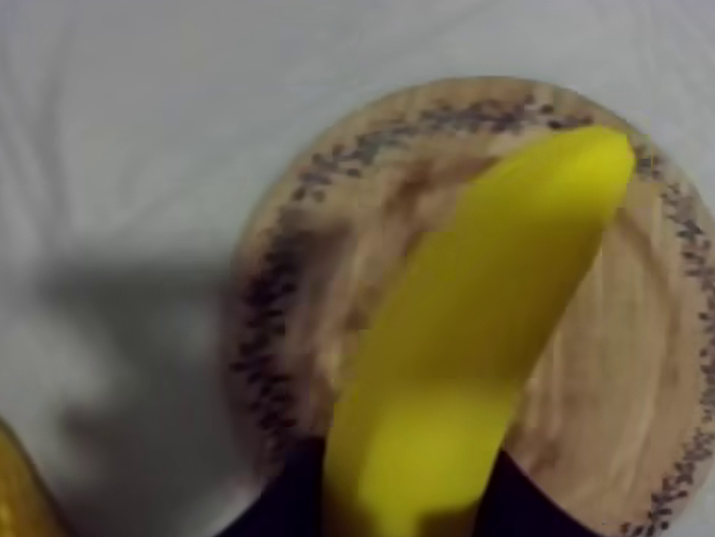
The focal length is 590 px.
### Find the distance between the spot at pixel column 113, row 176 and the camera. I need it in millimeters. Leave out the unit.
333

### Tell me the distance from the viewpoint to the board seen at column 665, row 369. I need it in millimeters. Leave out the unit.
323

### Camera distance of the spot at pixel column 349, row 81? I need it in millimeters. Leave out the unit.
339

### How far off is the spot at pixel column 195, row 192 from whoever took this picture? I need it in millimeters. Leave out the unit.
333

### For this image, determine the depth of the spot at pixel column 89, row 368. I need it in millimeters. Leave out the unit.
325

### Check whether the distance from the camera to the spot at pixel column 314, row 337 exceeds 130 millimetres. Yes or no?
yes

### Need depth of the spot at pixel column 153, row 517 from the camera. I need it in millimeters. Leave out the unit.
322

### Estimate the distance from the camera to the spot at pixel column 124, row 215. I need it in millimeters. Leave out the unit.
331

